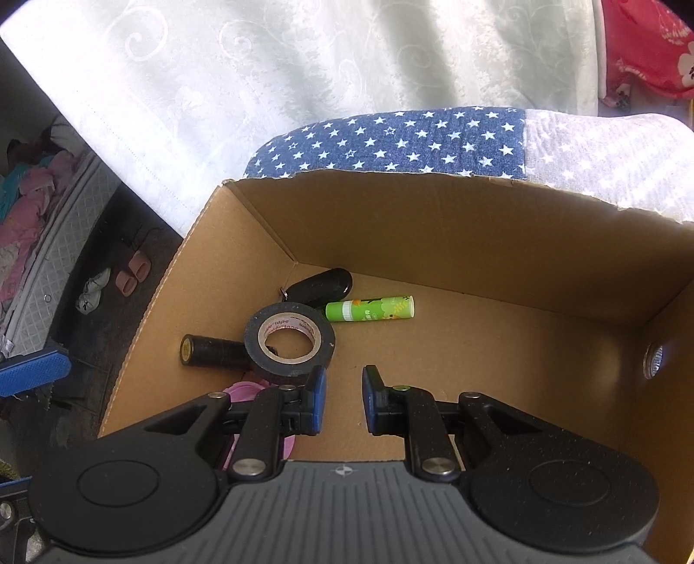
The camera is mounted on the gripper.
Prompt: Need depth of the point near 390,139 from the camera. I need it in mm.
Response: 326 millimeters.

Prompt: Compare the depth of the point at 477,234 and the point at 417,51. Which is farther?
Response: The point at 417,51.

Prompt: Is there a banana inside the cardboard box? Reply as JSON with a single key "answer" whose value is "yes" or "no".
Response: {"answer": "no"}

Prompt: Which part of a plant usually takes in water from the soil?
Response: The roots

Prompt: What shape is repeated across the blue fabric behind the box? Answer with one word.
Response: Stars

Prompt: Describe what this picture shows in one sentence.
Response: A two-jawed black gripper is held over an open cardboard box containing a few small items, including a roll of black tape and a green tube, with patterned fabrics behind it.

Prompt: From where this photo was taken, how far away is the black cylinder near 213,350? I need it in mm.
Response: 211 millimeters.

Prompt: what depth is the black key fob near 323,284 at
I need it in mm.
Response: 253 millimeters.

